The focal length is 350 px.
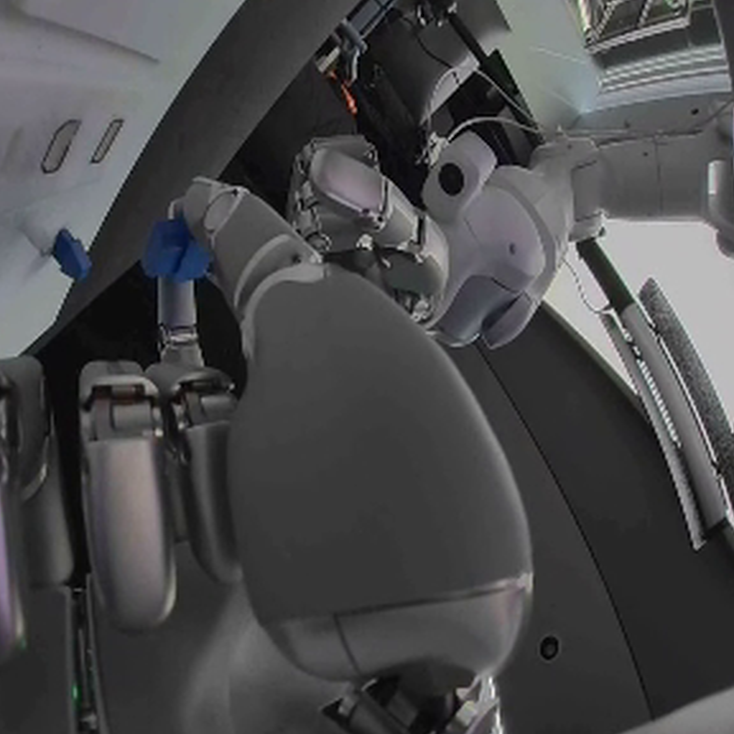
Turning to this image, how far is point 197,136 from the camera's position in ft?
0.965

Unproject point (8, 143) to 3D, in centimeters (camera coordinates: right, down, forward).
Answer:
(-10.8, -5.6, 5.5)

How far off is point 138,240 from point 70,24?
38.3 centimetres

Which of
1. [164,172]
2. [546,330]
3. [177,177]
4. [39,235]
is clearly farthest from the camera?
[546,330]

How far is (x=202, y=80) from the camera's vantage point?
20.1 cm

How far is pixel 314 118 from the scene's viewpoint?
1.176 m

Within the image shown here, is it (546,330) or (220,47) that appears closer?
(220,47)

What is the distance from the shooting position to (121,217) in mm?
246

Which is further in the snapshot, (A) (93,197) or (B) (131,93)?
(A) (93,197)

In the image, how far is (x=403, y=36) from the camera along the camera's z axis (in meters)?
1.212

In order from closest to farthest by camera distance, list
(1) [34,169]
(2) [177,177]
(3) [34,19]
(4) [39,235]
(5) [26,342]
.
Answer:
(3) [34,19] < (1) [34,169] < (4) [39,235] < (5) [26,342] < (2) [177,177]

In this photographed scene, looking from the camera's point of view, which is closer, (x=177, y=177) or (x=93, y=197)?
(x=93, y=197)

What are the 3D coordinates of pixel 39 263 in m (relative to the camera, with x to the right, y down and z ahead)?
(-0.193, -0.048, 0.135)

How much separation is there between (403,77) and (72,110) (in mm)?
1550

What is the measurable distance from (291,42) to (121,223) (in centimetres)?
27.4

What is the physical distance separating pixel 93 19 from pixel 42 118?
0.034m

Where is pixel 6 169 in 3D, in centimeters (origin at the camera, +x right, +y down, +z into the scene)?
(-11.5, -5.2, 6.0)

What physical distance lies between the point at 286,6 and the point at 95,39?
0.778ft

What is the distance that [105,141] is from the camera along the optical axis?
115 mm

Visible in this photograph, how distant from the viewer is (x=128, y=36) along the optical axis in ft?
0.264

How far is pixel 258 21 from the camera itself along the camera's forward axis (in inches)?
8.25

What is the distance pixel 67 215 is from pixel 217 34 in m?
0.132

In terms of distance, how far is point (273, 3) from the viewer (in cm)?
20.8
